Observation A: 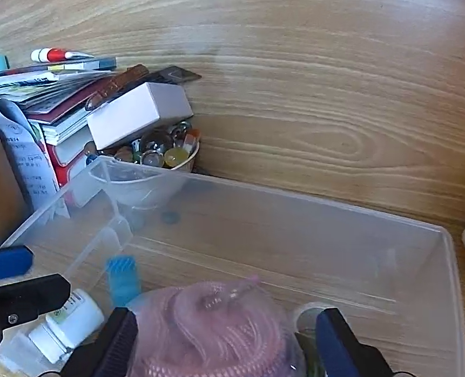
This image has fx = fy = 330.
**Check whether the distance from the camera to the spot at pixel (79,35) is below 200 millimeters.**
no

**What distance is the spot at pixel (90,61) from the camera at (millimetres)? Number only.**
290

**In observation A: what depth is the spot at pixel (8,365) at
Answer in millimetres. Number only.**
165

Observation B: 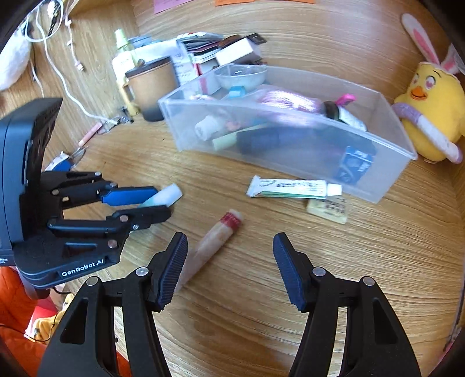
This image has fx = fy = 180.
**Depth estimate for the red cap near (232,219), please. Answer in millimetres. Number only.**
141

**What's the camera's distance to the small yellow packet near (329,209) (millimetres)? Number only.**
136

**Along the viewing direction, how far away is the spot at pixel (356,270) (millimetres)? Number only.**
108

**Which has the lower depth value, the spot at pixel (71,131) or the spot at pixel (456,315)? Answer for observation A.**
spot at pixel (456,315)

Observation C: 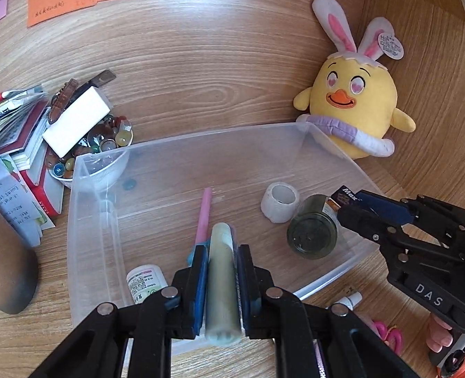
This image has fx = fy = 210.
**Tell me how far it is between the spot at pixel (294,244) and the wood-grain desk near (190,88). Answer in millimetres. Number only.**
235

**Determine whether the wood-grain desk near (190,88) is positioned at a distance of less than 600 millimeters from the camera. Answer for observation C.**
yes

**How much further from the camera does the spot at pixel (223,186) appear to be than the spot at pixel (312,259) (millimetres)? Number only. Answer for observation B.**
59

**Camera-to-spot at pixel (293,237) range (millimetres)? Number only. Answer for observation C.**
162

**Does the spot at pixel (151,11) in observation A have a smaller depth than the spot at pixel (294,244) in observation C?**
no

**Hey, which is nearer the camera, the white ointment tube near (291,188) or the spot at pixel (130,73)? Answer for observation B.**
white ointment tube near (291,188)

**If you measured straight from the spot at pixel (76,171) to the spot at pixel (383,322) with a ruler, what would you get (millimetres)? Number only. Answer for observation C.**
322

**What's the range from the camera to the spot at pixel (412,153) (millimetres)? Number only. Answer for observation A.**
278

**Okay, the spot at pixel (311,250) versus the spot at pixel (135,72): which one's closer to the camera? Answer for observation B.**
spot at pixel (311,250)

